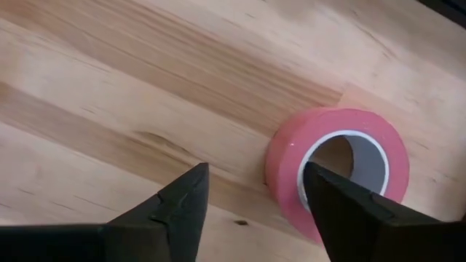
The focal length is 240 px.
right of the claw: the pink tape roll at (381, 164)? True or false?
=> true
